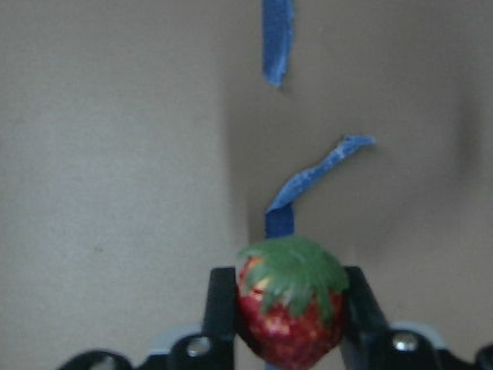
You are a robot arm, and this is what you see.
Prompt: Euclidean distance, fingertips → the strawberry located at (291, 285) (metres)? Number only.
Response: 0.034

